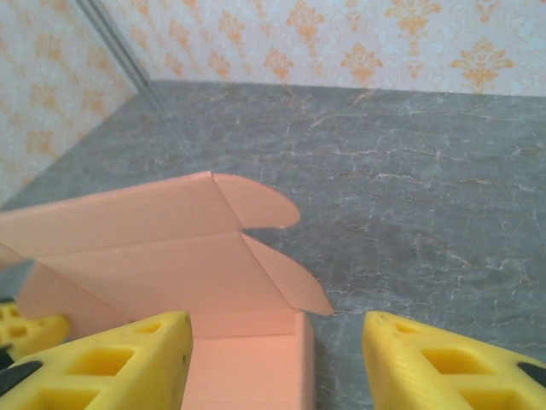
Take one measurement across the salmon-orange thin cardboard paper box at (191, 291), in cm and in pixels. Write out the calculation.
True size ≈ 19.4 cm
Edges: (21, 291), (322, 291)
Size in pixels = 322 − 21 = 301 px
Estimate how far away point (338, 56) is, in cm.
45.6
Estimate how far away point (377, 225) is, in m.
0.313
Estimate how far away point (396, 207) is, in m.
0.319
